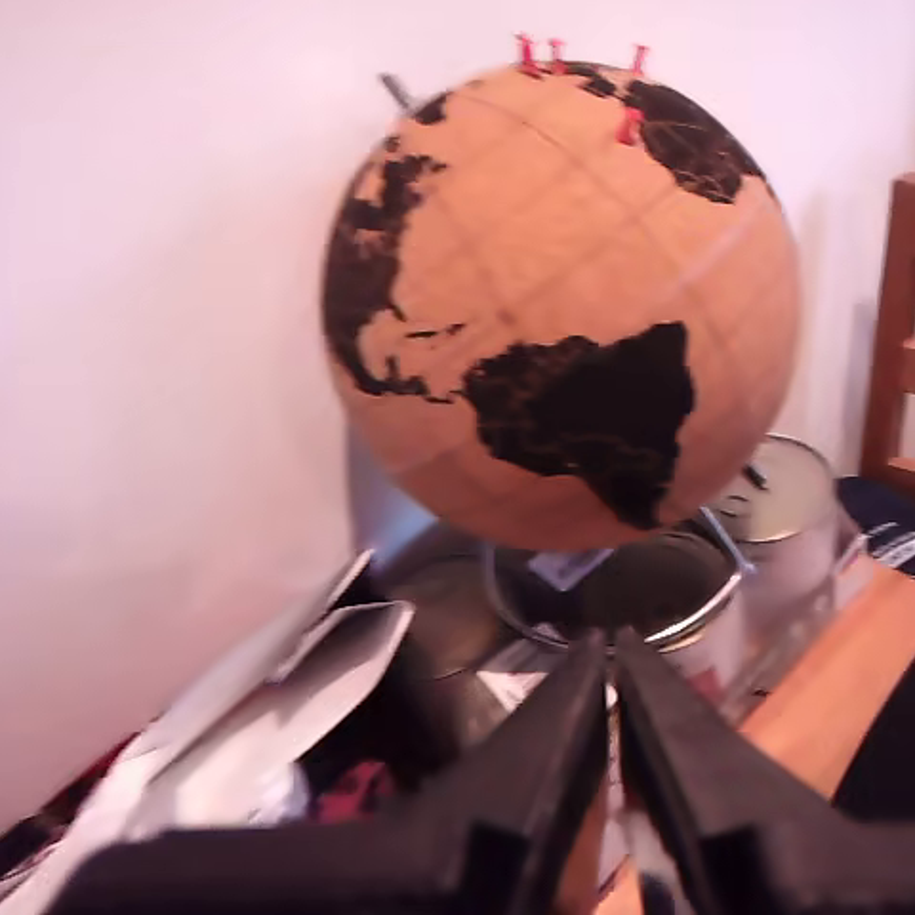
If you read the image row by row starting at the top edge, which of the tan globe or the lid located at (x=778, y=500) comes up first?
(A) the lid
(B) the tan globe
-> B
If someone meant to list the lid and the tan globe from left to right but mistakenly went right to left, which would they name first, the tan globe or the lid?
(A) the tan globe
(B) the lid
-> B
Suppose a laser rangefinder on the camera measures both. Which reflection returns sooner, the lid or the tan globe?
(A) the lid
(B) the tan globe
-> B
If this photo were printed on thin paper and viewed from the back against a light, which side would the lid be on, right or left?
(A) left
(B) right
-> A
